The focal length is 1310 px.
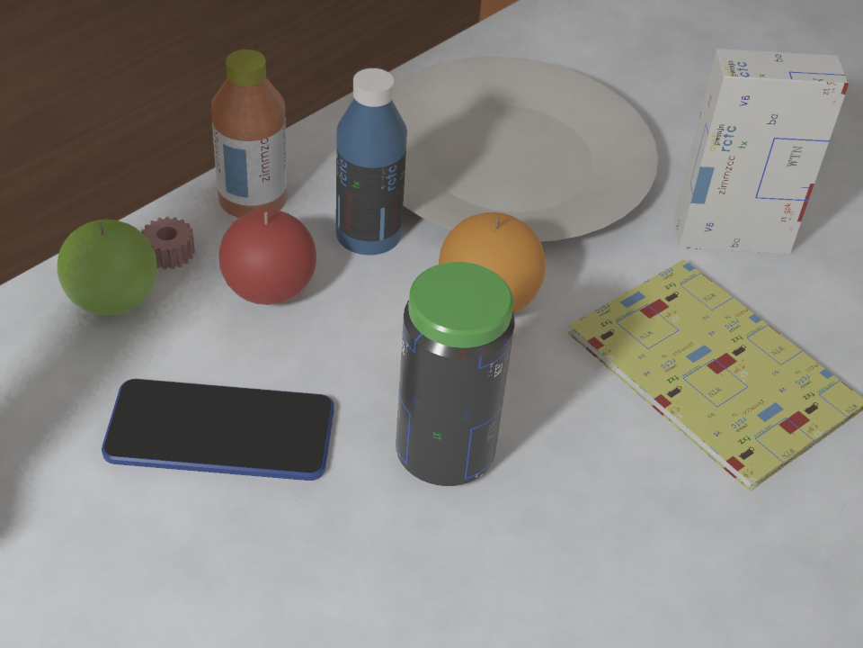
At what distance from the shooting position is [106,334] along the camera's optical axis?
3.223 feet

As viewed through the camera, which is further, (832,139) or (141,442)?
(832,139)

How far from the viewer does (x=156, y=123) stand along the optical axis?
1571 mm

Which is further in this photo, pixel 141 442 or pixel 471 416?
pixel 141 442

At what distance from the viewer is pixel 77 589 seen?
32.64 inches

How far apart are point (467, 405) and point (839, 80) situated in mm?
386

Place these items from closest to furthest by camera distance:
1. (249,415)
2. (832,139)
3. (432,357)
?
(432,357)
(249,415)
(832,139)

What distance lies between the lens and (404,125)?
1000 mm

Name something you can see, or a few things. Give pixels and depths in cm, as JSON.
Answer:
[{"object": "bottle", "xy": [249, 138], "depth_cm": 102.2}, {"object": "box", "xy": [758, 149], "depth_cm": 101.3}]

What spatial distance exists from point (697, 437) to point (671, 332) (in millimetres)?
100

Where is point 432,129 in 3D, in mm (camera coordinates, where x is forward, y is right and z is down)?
(1174, 1, -174)

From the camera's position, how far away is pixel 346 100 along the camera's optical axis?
3.946ft

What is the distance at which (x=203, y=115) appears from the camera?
162.5 centimetres

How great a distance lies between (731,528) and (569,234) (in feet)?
0.942

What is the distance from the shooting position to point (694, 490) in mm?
912

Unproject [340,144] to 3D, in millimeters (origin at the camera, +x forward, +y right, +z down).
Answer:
(997, -69, -136)

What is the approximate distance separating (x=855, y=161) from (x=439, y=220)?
39.9 cm

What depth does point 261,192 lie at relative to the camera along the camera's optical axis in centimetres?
106.3
